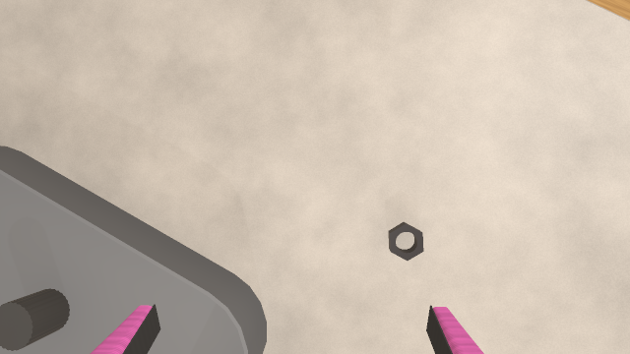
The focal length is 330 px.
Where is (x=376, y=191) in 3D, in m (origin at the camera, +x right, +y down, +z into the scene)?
(0.039, 0.009, 0.212)

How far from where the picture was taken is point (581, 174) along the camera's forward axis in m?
0.197

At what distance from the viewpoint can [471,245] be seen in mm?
204

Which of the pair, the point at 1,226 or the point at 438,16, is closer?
the point at 438,16

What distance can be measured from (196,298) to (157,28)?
0.614 feet

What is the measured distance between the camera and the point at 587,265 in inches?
7.71

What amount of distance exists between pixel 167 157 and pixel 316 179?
104 mm

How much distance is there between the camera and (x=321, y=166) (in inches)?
8.52

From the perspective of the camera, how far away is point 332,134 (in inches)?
8.49

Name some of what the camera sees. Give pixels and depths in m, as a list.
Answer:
- nut (411, 250): 0.202 m
- tray (113, 270): 0.231 m
- cap (31, 318): 0.209 m

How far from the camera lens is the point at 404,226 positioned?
199mm

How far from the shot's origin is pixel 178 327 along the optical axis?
8.84 inches

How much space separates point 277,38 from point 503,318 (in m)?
0.225

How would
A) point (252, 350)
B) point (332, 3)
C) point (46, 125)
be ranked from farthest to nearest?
point (46, 125), point (332, 3), point (252, 350)

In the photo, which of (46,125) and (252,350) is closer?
(252,350)

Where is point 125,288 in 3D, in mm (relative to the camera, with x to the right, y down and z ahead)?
(-130, 77, 230)

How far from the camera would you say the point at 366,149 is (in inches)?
8.38

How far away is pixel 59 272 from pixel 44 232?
3.1cm
